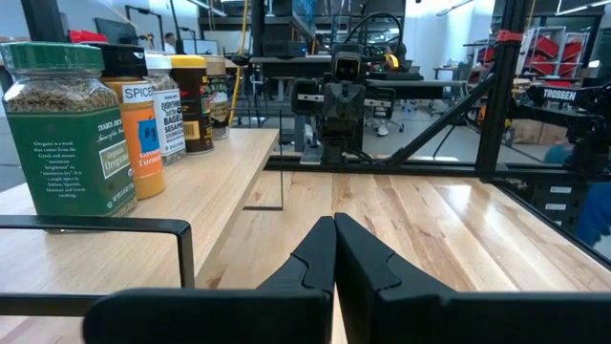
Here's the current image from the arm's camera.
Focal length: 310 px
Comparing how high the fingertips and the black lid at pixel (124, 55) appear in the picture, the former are lower.
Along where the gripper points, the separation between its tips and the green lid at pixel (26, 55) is 0.068 m.
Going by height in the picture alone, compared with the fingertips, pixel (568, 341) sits lower.
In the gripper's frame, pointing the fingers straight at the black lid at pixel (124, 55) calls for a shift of 0.134 m to the left and 0.060 m up.
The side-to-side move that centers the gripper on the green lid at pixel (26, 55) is 0.152 m to the left.
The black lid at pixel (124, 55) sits 0.192 m from the gripper's fingertips.
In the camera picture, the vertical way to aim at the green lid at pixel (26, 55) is up.
